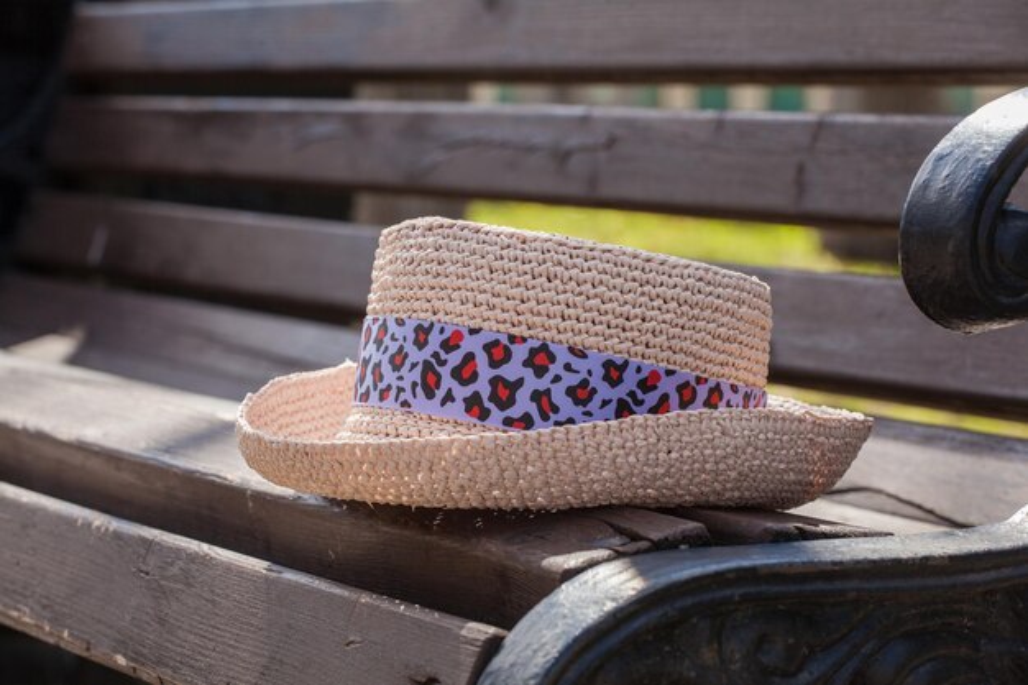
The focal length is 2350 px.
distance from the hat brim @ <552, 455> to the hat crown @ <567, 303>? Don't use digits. Eight centimetres
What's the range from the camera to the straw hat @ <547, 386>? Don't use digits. One hundred seven centimetres
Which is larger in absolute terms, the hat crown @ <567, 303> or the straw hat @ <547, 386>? The straw hat
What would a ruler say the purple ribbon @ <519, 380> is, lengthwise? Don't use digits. Nineteen centimetres
